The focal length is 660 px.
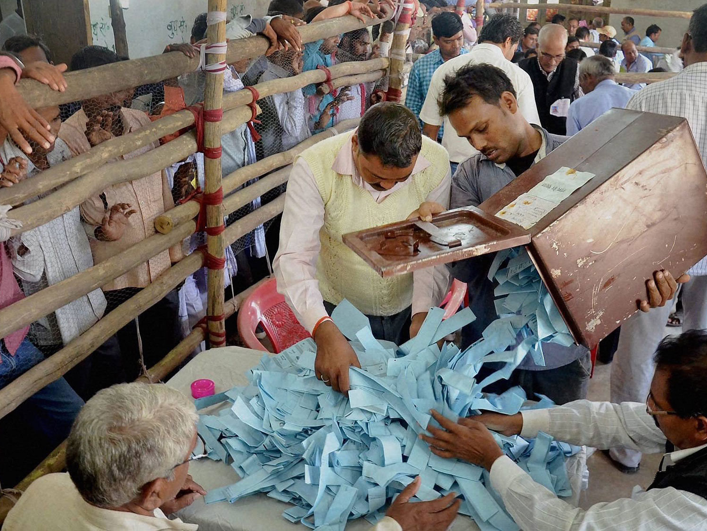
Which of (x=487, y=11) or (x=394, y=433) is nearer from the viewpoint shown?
(x=394, y=433)

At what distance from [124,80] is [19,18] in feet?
12.7

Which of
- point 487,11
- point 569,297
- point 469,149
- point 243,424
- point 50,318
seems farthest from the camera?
point 487,11

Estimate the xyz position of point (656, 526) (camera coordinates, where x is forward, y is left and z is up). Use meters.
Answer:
(1.45, -0.68, -0.58)

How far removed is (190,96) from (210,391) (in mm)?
1441

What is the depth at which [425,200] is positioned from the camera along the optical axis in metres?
2.40

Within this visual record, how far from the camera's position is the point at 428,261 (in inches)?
57.0

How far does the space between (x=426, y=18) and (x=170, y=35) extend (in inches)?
141

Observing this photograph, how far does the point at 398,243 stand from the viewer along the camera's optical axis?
1605mm

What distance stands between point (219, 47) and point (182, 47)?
17 cm

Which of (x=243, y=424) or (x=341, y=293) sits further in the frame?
(x=341, y=293)

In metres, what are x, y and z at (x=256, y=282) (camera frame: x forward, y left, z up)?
(4.49, 0.65, -0.11)

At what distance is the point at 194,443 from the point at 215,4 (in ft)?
6.13

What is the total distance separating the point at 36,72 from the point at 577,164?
166 centimetres

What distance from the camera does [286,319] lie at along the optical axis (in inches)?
127

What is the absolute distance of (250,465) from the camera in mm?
1904

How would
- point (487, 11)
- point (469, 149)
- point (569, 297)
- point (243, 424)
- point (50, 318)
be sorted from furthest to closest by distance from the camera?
point (487, 11) > point (469, 149) > point (50, 318) > point (243, 424) > point (569, 297)

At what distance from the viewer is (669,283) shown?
1792 millimetres

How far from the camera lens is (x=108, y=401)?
1490 mm

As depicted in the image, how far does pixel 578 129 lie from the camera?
475 cm

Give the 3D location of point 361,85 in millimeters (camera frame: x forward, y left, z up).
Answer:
(4948, -60, 1343)

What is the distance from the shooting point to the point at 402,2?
4688 millimetres

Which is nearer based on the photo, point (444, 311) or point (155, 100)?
point (444, 311)
